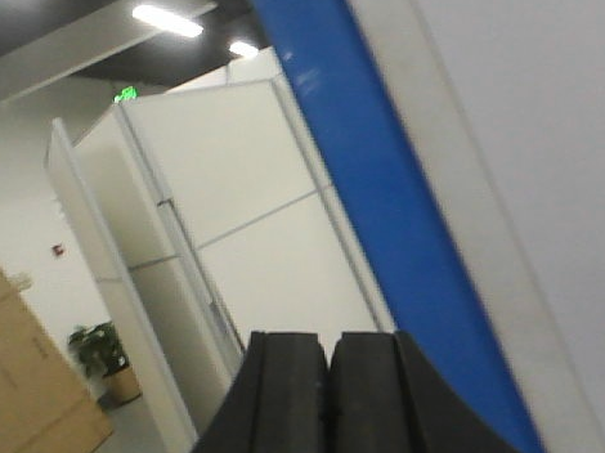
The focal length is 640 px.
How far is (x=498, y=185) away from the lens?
1.082 ft

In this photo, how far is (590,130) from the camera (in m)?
0.261

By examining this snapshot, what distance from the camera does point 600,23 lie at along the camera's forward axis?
238 mm

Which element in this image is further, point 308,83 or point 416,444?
point 308,83

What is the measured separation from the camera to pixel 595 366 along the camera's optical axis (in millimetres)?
326

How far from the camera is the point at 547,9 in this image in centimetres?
25.1

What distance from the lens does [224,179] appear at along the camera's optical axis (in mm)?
2463

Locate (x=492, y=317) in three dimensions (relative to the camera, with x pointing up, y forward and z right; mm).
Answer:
(-52, 362, 109)

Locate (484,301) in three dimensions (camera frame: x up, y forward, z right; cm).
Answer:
(-4.3, 36.2, 10.5)

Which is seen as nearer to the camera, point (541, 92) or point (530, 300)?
point (541, 92)

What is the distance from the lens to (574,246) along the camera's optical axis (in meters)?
0.303

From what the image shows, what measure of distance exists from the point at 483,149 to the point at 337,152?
8.8 cm

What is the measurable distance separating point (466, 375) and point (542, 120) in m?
0.165

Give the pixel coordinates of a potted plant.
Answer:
[103, 358]

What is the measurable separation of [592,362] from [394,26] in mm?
205

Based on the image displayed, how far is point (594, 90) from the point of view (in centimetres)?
25.3

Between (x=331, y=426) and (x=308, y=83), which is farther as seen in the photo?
(x=308, y=83)

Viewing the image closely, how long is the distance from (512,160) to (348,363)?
24.3cm

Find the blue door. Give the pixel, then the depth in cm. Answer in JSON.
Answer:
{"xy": [370, 153], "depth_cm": 36.3}

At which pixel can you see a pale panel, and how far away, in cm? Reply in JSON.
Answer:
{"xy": [586, 115], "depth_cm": 26.0}
